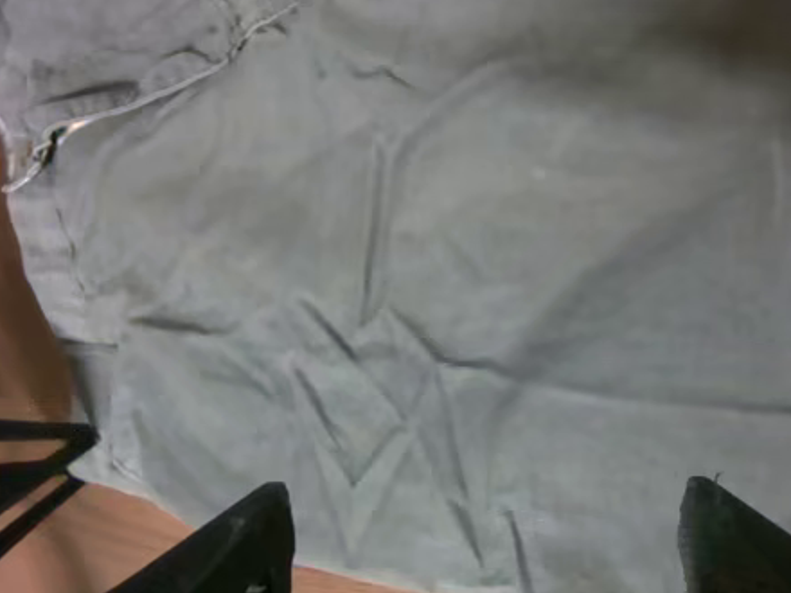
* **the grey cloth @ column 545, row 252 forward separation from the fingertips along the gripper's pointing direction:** 124 mm
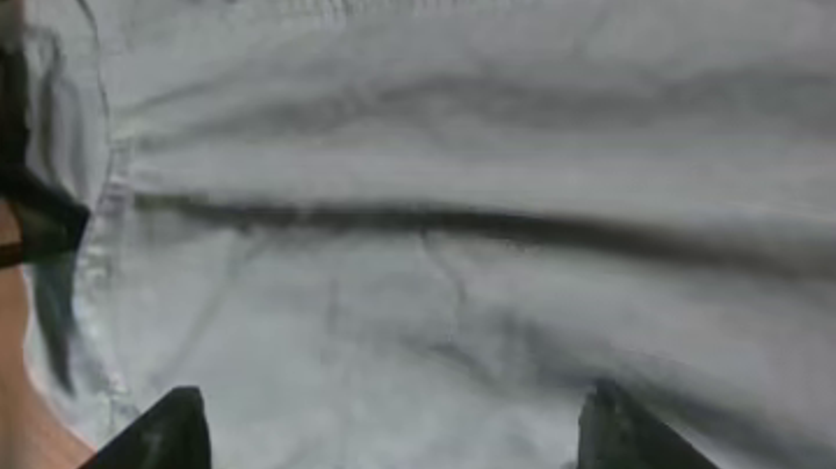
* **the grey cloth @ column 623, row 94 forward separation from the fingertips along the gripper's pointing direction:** 145 mm
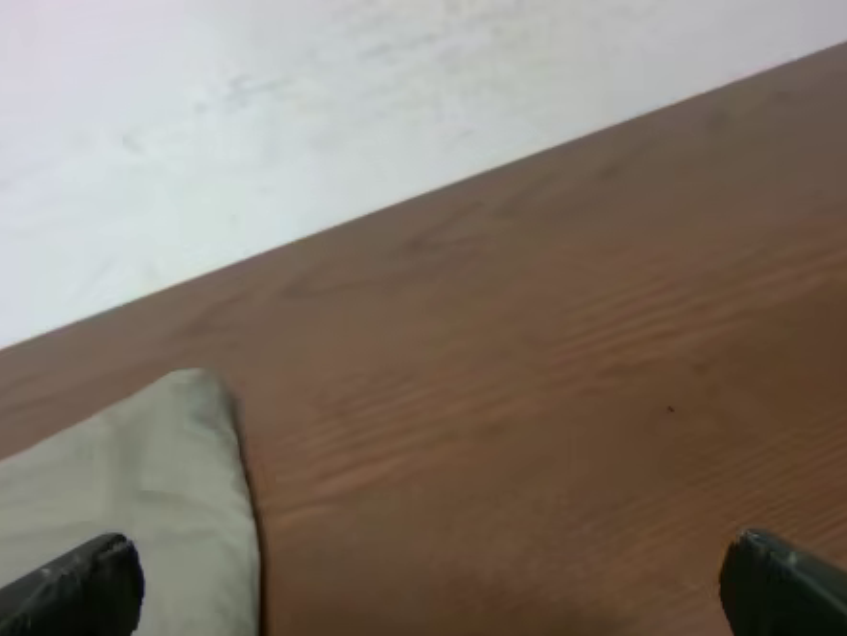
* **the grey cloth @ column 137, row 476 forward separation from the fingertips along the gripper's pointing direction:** 200 mm
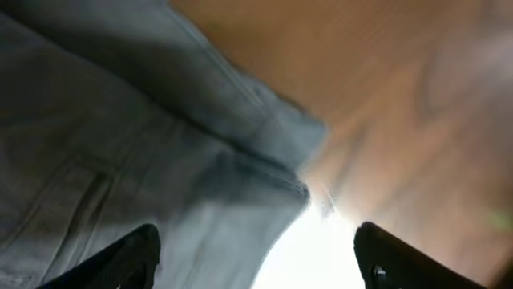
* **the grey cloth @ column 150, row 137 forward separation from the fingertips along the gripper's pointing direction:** 80 mm
